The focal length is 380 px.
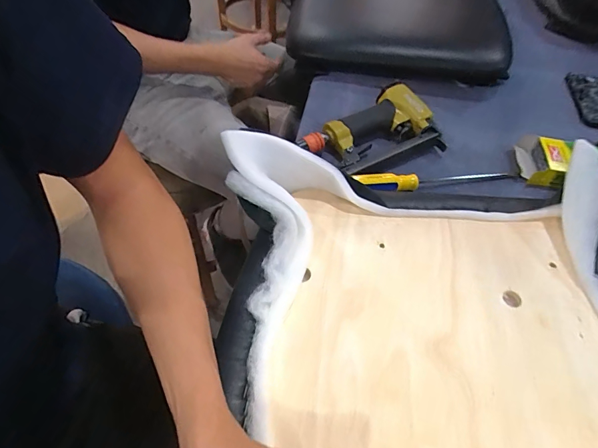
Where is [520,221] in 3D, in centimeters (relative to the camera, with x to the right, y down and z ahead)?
(27.8, -0.4, 45.9)

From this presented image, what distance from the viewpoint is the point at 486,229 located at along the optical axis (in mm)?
447

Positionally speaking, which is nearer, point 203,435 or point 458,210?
point 203,435

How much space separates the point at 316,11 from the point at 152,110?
2.095 ft

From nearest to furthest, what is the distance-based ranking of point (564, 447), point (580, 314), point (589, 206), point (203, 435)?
point (203, 435), point (564, 447), point (580, 314), point (589, 206)

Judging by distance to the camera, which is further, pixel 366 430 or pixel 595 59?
pixel 595 59

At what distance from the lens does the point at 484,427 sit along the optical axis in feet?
1.03

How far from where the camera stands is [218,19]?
198.6 cm

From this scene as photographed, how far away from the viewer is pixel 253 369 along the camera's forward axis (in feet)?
1.09

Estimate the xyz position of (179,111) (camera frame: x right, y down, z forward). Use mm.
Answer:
(-212, -201, 695)

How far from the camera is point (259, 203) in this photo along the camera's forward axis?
401mm

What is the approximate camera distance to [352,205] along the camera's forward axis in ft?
1.53

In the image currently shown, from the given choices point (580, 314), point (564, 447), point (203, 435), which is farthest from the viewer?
point (580, 314)

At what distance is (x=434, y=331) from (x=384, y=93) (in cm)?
40.7

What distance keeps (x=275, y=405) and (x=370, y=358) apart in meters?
0.09

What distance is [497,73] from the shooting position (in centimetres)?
68.5

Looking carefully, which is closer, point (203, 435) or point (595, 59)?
point (203, 435)

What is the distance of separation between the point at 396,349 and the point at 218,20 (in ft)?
6.80

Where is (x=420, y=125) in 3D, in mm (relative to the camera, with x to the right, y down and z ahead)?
(190, -154, 581)

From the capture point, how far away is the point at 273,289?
36.8cm

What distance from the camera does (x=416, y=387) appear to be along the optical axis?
33.2cm

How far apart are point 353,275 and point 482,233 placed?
172mm

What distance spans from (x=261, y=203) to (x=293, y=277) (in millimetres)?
84
